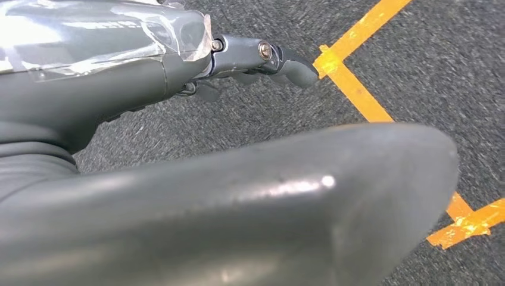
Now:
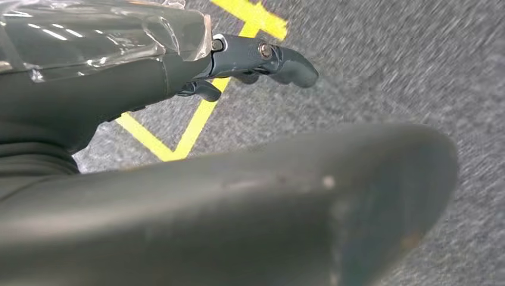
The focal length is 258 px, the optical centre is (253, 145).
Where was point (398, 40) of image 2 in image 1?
[427, 24]
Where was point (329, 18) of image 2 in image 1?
out of view
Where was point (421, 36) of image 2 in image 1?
[454, 24]
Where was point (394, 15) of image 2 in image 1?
out of view
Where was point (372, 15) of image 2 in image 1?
out of view
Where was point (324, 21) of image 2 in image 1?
out of view
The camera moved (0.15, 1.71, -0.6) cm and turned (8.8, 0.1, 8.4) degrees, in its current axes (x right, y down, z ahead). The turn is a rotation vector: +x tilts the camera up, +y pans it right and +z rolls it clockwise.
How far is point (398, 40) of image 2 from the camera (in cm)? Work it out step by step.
Same point in image 1: (427, 24)
Lens distortion: small
With the camera's turn undone = (427, 24) rotated by (-8.8, -0.1, -8.4) degrees = (400, 47)
Disparity in y = 47 - 40 = 7 px, too small to triangulate
Depth by eye ≈ 50.7 cm
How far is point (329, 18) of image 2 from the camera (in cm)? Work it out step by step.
Same point in image 1: out of view, so can't triangulate
Depth by eye ≈ 54.3 cm
